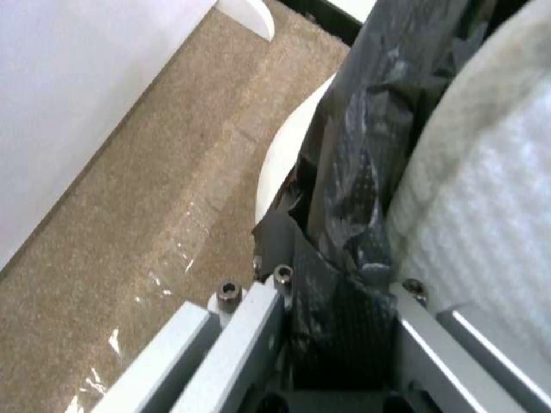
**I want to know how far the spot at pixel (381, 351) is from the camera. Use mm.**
82 mm

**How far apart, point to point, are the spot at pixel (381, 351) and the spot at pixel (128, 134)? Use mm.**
489 mm

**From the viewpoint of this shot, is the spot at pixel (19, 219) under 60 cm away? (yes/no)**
yes

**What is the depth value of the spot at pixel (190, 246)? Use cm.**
42.1 cm

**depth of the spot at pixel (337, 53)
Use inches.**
24.4 in

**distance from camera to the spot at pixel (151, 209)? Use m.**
0.432 m

